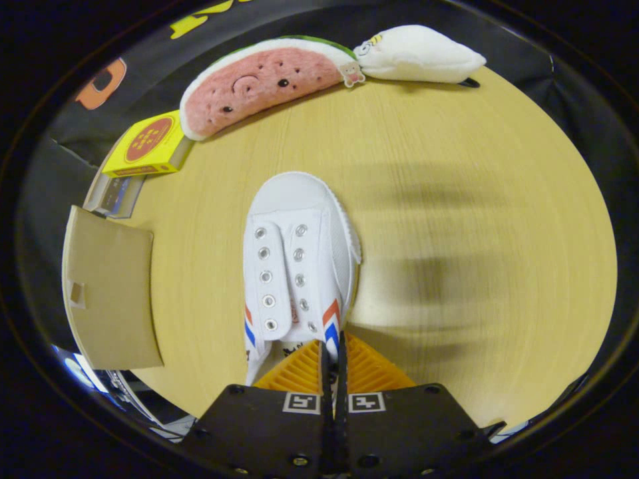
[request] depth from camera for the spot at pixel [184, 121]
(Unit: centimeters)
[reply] 23.4
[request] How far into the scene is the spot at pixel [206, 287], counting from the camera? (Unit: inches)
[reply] 7.9
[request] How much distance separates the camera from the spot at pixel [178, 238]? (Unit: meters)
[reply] 0.248
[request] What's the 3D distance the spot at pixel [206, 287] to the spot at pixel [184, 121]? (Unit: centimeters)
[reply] 29.0
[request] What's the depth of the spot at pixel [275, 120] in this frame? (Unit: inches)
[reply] 10.0
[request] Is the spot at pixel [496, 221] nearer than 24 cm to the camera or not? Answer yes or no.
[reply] yes
